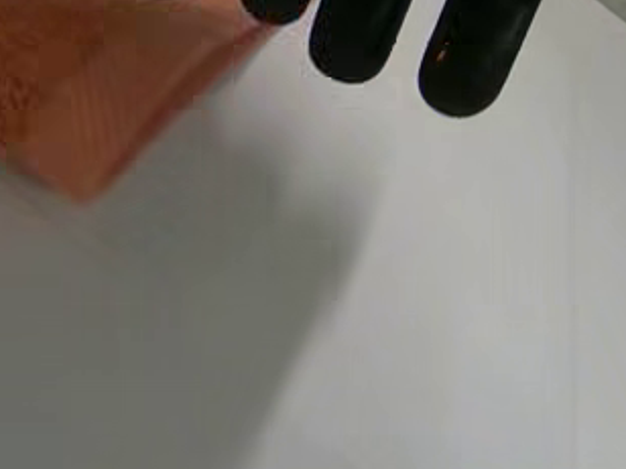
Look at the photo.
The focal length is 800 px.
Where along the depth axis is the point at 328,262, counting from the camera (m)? Roughly 0.221 metres.
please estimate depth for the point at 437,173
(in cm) Estimated at 28.3 centimetres.
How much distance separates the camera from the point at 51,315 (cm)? Depth: 15.9 centimetres.
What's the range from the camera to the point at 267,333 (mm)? 192 millimetres.
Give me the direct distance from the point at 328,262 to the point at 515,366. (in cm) Looks like 6.3 centimetres.
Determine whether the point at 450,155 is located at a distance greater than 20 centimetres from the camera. yes
